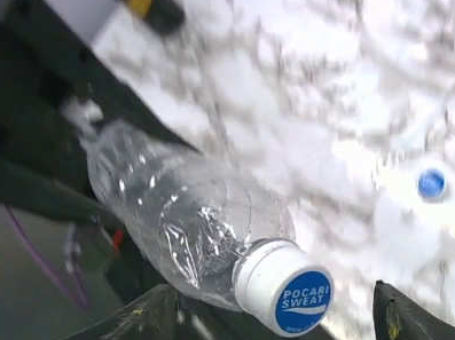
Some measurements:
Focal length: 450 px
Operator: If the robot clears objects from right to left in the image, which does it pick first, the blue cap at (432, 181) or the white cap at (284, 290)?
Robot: the blue cap
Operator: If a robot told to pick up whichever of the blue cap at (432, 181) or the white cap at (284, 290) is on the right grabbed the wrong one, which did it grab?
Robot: the white cap
